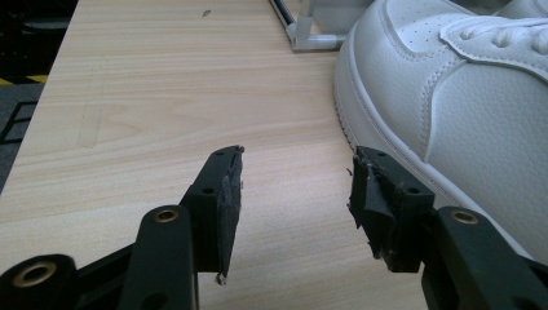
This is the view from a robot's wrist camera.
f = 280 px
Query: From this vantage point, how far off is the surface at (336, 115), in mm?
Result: I'd say 188 mm.
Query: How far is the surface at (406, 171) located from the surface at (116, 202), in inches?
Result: About 5.0 in apart.
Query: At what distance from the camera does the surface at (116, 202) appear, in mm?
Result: 134 mm.
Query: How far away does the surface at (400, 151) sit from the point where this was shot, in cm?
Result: Roughly 13.5 cm.
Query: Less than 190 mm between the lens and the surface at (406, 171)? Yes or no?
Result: Yes.
